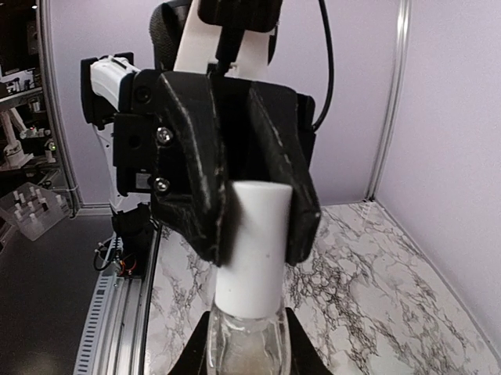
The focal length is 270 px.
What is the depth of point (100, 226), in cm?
70.6
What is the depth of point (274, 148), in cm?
7.3
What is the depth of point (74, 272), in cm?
54.6
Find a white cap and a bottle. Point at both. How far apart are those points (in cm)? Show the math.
White cap: at (249, 279), depth ≈ 5.8 cm
Bottle: at (247, 335), depth ≈ 6.2 cm
Difference across the image ≈ 1.8 cm
Depth difference = 6.2 - 5.8 = 0.4 cm
Straight-line distance = √(difference across the image² + depth difference²) = √(1.8² + 0.4²) = 1.8 cm
